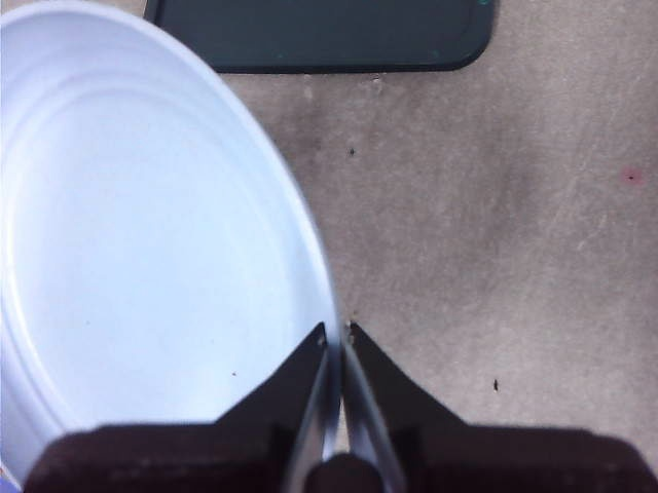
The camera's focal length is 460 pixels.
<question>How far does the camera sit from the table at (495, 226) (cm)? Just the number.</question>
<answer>27.4</answer>
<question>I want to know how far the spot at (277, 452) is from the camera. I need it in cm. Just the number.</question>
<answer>6.5</answer>
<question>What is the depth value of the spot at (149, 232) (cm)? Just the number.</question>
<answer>17.3</answer>
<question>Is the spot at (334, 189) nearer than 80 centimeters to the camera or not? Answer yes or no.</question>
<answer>Yes</answer>
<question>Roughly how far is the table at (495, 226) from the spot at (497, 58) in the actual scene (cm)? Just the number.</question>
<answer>10.6</answer>
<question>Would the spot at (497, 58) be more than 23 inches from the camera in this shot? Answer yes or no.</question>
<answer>No</answer>
